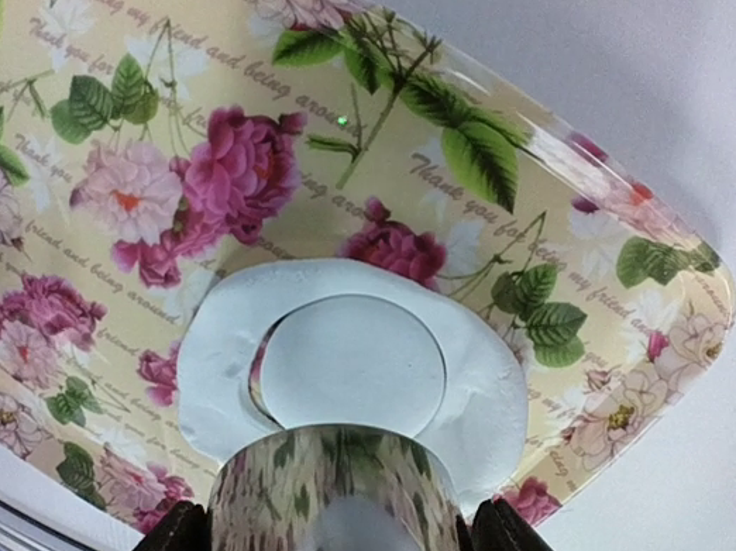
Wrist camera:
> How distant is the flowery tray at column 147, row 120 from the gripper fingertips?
The distance separating the flowery tray from the fingertips is 4.3 in.
